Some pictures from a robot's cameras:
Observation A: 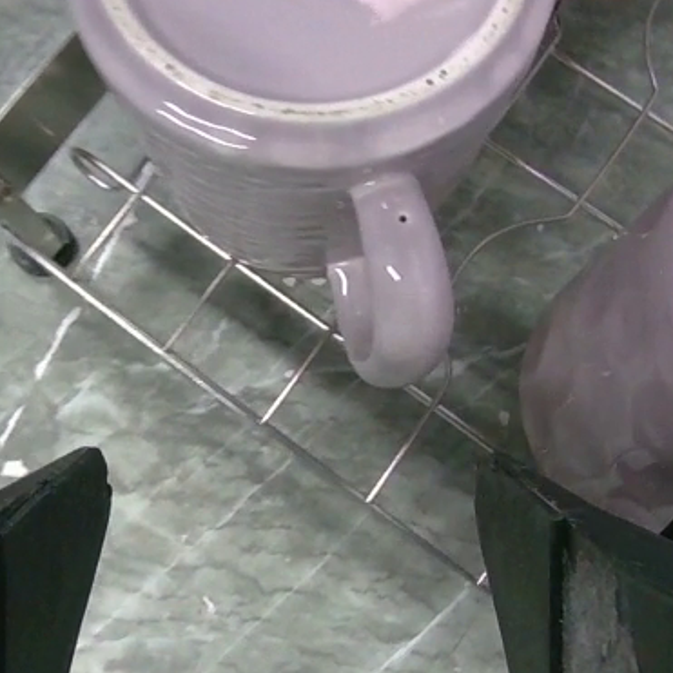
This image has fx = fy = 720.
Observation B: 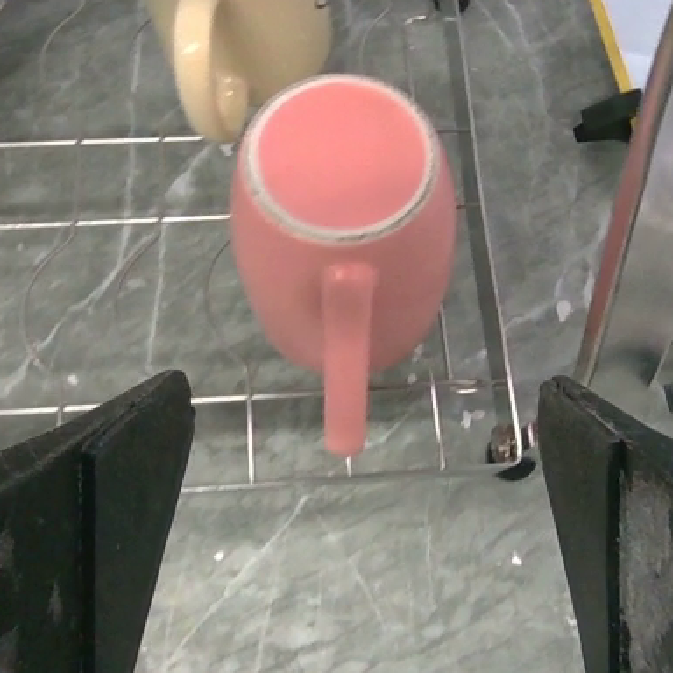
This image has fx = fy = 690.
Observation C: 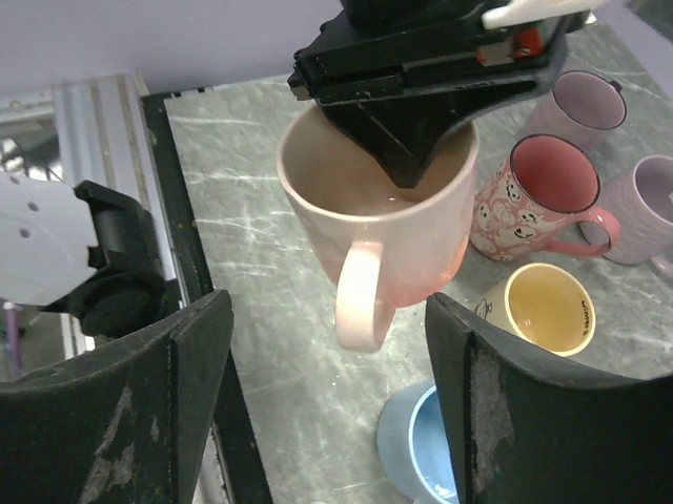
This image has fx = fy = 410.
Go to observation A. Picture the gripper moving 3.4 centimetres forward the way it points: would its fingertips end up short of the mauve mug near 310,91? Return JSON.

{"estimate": true}

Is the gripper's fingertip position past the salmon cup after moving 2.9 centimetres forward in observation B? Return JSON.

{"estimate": false}

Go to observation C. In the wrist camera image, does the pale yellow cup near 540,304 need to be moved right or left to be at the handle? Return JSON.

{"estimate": "left"}

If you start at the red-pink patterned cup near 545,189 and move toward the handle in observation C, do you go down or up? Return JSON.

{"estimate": "down"}

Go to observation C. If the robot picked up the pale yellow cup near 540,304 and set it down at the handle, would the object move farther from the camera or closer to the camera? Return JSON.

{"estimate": "closer"}

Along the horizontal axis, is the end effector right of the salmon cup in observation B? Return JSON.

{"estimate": true}

